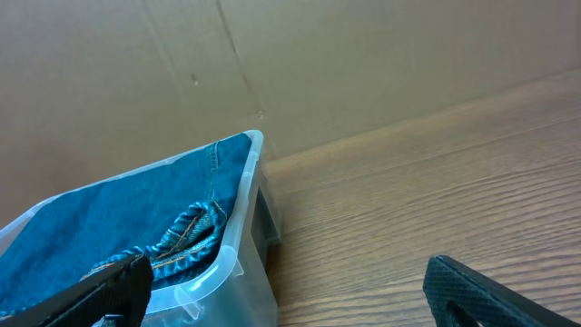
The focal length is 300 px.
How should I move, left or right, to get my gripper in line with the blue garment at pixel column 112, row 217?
left

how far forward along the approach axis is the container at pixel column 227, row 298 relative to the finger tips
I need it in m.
approx. 0.073 m

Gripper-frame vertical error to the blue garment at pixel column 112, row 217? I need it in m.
0.134 m down

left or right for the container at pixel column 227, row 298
left

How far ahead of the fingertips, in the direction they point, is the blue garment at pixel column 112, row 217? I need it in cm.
approx. 21.7 cm

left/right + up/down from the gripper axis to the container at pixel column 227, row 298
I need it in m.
0.042 m left; 0.098 m down

